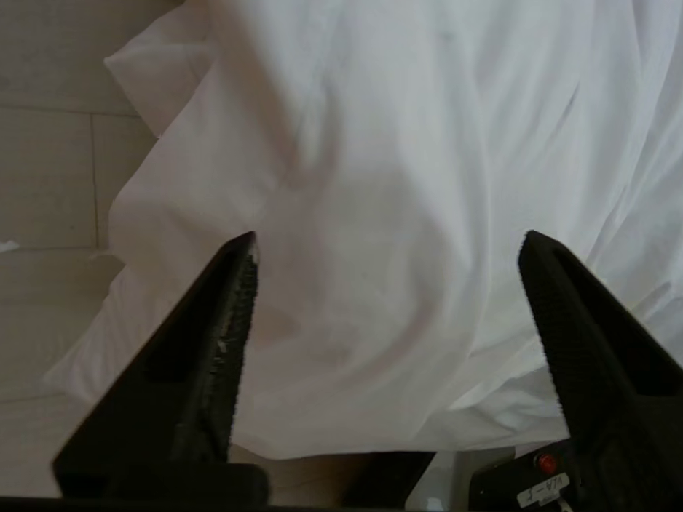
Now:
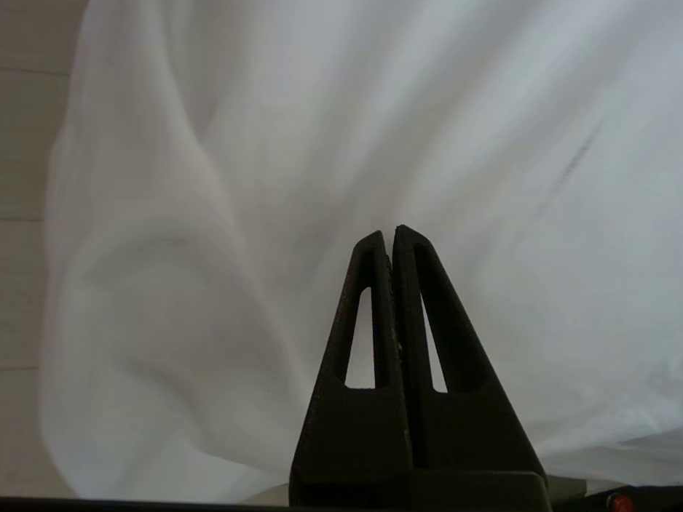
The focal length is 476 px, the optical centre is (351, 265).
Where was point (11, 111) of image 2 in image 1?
out of view
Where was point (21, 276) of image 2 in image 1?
out of view
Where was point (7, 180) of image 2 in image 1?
out of view
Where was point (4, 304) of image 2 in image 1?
out of view
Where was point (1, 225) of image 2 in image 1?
out of view
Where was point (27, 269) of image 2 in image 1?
out of view
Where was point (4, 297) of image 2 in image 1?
out of view
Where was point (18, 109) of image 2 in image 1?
out of view
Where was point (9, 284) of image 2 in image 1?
out of view
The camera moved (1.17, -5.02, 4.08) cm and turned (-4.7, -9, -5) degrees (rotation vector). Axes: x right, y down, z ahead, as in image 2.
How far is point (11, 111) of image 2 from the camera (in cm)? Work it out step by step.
In image 1: out of view, so can't triangulate
Estimated depth ≈ 62.8 cm
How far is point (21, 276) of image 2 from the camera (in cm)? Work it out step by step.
In image 1: out of view, so can't triangulate
Estimated depth ≈ 63.4 cm
